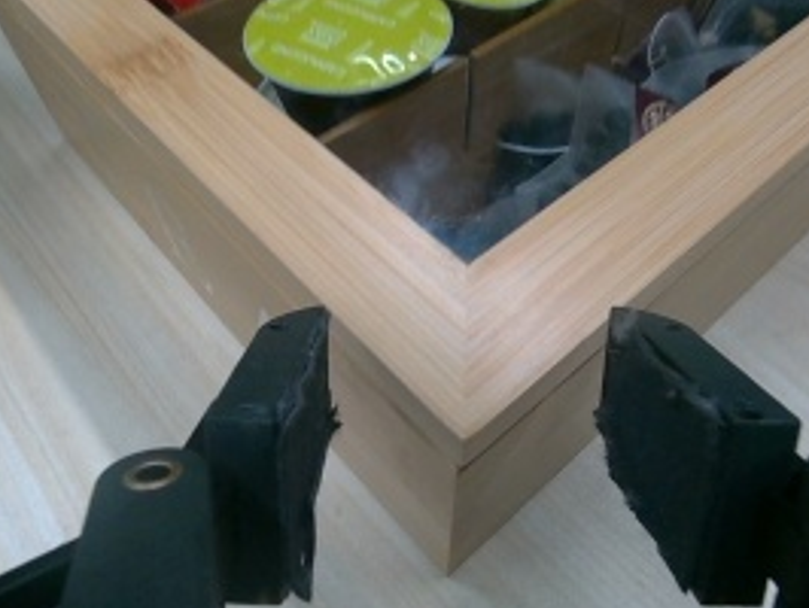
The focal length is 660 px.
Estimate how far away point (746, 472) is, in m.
0.068
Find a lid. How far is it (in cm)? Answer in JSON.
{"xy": [351, 31], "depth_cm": 16.5}
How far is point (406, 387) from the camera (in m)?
0.092
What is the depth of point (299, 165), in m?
0.129
